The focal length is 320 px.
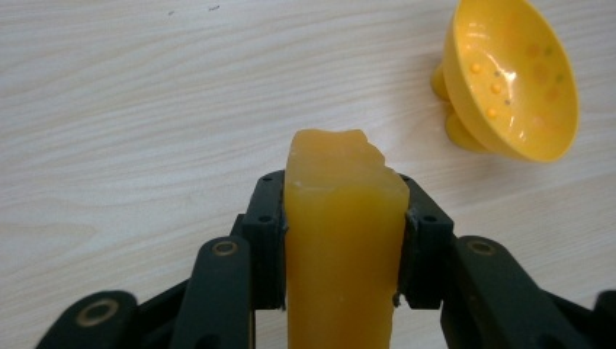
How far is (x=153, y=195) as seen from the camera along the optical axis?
0.200m

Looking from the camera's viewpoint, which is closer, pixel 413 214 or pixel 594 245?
pixel 413 214

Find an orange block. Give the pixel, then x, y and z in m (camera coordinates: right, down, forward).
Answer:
(342, 240), at (0.009, 0.017, 0.078)

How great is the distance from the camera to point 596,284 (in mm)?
225

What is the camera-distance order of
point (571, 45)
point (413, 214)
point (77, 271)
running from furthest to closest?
point (571, 45) → point (77, 271) → point (413, 214)

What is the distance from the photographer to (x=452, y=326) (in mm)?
71

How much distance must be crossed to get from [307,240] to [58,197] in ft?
0.624

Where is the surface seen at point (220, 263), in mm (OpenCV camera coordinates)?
(-18, 19, 66)

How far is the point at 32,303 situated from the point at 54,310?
0.012 meters

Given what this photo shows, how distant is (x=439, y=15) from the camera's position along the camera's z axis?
0.260m

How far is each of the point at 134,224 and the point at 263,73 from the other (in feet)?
0.440

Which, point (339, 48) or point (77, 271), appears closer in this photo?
point (77, 271)

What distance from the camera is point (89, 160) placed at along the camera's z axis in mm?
199

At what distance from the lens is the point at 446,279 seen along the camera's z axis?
0.245ft

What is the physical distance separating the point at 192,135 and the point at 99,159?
59 millimetres

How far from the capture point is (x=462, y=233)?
22.1 cm

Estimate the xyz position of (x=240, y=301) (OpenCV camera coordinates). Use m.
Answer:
(-0.012, 0.023, 0.056)

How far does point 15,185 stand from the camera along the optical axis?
0.190 metres
